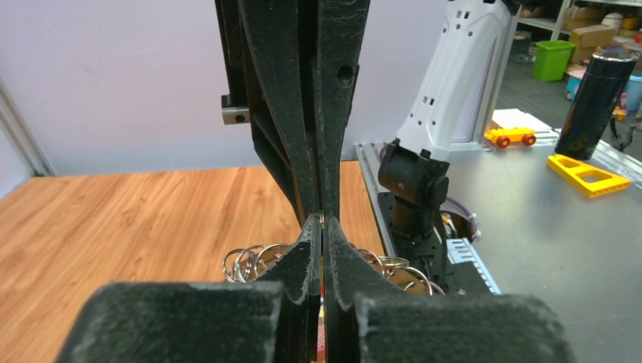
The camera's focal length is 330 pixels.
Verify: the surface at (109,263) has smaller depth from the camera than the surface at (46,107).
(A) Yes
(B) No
(A) Yes
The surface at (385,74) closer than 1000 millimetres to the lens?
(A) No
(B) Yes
(B) Yes
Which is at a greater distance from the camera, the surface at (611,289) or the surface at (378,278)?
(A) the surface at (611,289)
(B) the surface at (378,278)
(A) the surface at (611,289)
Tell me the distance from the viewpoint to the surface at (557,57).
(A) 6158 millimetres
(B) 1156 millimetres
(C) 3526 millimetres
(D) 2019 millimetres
(C) 3526 millimetres
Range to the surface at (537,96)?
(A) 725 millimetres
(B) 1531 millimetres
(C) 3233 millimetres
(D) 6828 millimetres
(C) 3233 millimetres
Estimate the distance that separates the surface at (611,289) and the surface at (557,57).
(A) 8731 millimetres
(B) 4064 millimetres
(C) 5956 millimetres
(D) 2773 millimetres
(B) 4064 millimetres
